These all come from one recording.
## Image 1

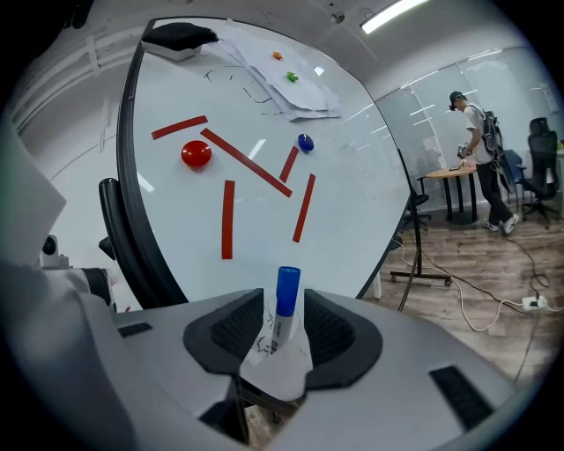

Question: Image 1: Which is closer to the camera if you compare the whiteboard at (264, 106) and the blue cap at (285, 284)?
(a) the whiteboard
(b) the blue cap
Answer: b

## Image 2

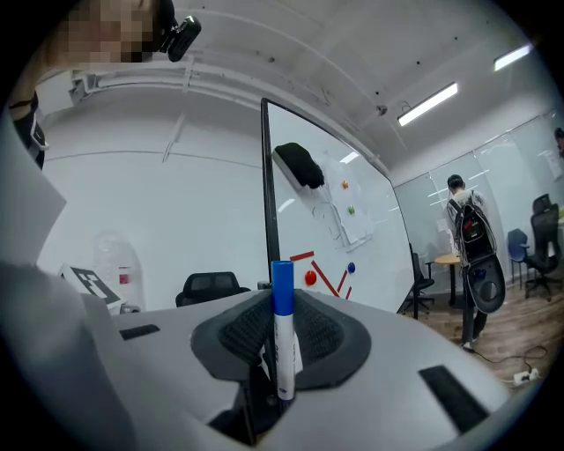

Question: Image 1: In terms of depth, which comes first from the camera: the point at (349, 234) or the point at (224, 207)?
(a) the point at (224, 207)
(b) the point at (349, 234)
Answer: a

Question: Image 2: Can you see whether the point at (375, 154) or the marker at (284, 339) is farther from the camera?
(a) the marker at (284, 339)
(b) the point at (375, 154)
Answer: b

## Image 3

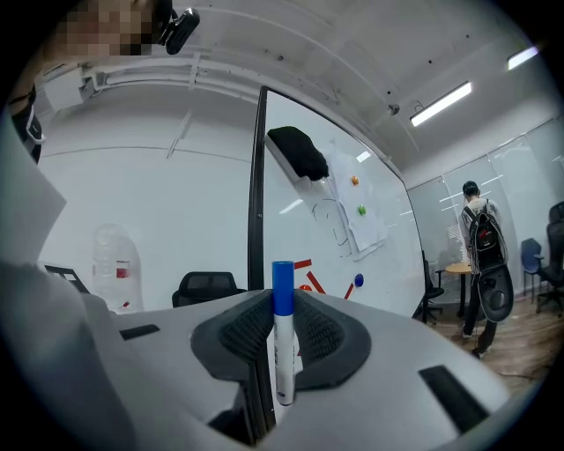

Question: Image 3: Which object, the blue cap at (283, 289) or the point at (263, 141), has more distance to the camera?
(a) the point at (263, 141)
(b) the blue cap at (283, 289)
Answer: a

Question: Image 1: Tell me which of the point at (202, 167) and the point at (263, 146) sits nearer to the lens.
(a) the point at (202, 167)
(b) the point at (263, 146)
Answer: a

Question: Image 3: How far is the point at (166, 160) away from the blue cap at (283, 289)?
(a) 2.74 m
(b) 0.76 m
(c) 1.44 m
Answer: c

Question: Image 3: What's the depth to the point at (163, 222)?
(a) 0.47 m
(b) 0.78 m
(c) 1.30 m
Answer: b

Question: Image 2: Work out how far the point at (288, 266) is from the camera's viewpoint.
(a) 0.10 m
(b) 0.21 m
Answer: a

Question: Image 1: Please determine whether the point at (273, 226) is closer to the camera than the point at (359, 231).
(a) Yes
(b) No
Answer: a

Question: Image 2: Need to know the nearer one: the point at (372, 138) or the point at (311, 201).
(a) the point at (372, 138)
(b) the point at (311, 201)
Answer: b

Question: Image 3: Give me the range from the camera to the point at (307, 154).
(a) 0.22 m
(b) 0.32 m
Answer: a

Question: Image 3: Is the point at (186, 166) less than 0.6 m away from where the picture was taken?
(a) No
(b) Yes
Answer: a

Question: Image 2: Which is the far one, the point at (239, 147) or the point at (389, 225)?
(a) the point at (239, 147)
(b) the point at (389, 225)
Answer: a

